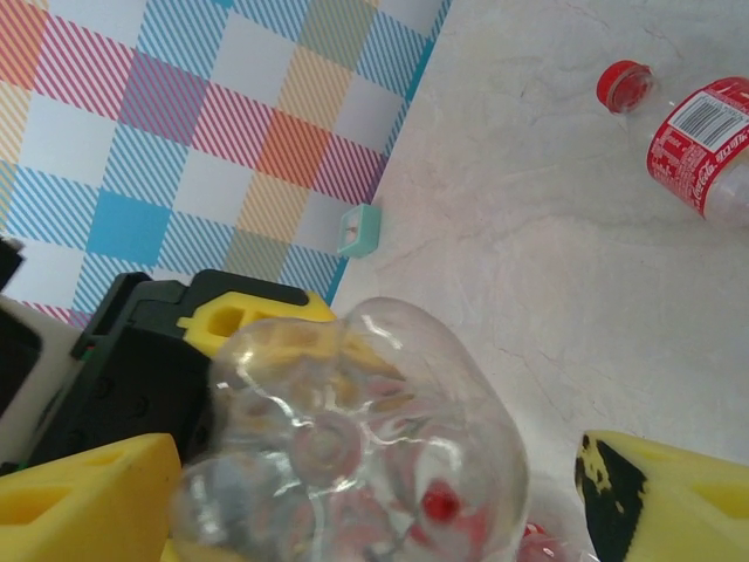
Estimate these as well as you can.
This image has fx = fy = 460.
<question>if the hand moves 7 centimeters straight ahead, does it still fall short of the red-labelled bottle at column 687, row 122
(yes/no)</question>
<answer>Yes</answer>
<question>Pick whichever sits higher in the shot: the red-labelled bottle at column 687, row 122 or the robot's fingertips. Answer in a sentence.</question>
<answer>The red-labelled bottle at column 687, row 122 is higher in the shot.</answer>
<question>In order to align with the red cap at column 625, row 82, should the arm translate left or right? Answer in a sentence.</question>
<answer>Compared with the jaws, the red cap at column 625, row 82 is off to the right.</answer>
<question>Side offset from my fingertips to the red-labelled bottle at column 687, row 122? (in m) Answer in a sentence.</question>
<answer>To line the gripper up with the red-labelled bottle at column 687, row 122, it needs to move 0.158 meters to the right.</answer>
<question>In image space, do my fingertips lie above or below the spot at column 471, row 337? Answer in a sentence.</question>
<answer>In the picture, the fingertips are below the spot at column 471, row 337.</answer>
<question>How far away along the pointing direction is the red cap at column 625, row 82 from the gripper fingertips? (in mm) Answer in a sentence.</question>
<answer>Along the gripper's pointing direction, the red cap at column 625, row 82 lies ahead of the fingertips by 255 millimeters.</answer>
